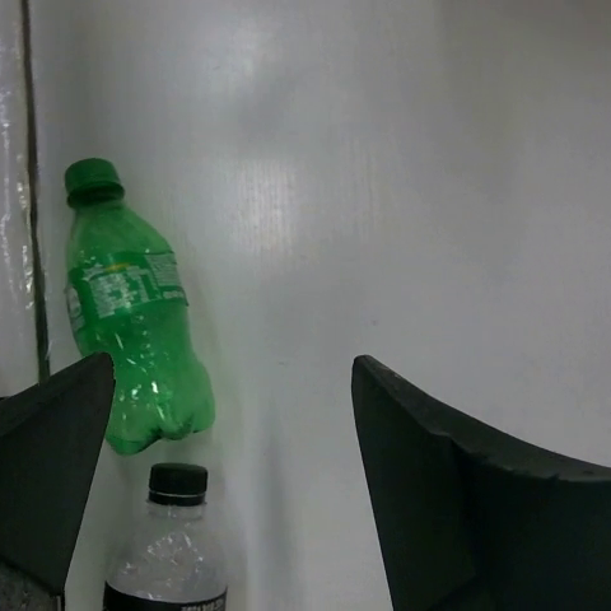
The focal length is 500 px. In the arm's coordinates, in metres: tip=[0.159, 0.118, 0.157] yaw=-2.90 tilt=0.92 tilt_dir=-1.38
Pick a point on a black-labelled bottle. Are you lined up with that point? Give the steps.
Black-labelled bottle: at (168, 567)
Going straight down, the gripper lands at: (224, 345)
Gap right in the picture ≈ -0.028 m
Gap up in the picture ≈ -0.109 m
Picture right, in the arm's axes = (cos(yaw), sin(yaw)) = (cos(-2.90), sin(-2.90)) = (-0.971, -0.239)
Picture up, in the arm's axes = (-sin(yaw), cos(yaw)) = (0.239, -0.971)
Move = gap right · picture right + gap up · picture up = -0.028 · (-0.971, -0.239) + (-0.109) · (0.239, -0.971) = (0.001, 0.113) m
Target = tip + move = (0.159, 0.118) + (0.001, 0.113) = (0.160, 0.231) m
Distance to move = √(0.001² + 0.113²) = 0.113 m
Lined up (within 0.02 m)? 0.113 ≥ 0.02, so no
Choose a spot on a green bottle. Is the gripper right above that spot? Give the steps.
Green bottle: at (126, 298)
Going straight down, the gripper lands at: (224, 345)
Gap right in the picture ≈ -0.047 m
Gap up in the picture ≈ 0.025 m
Picture right, in the arm's axes = (cos(yaw), sin(yaw)) = (cos(-2.90), sin(-2.90)) = (-0.971, -0.239)
Picture up, in the arm's axes = (-sin(yaw), cos(yaw)) = (0.239, -0.971)
Move = gap right · picture right + gap up · picture up = -0.047 · (-0.971, -0.239) + 0.025 · (0.239, -0.971) = (0.052, -0.013) m
Target = tip + move = (0.159, 0.118) + (0.052, -0.013) = (0.211, 0.105) m
Distance to move = √(0.052² + (-0.013)²) = 0.054 m
Lined up (within 0.02 m)? 0.054 ≥ 0.02, so no
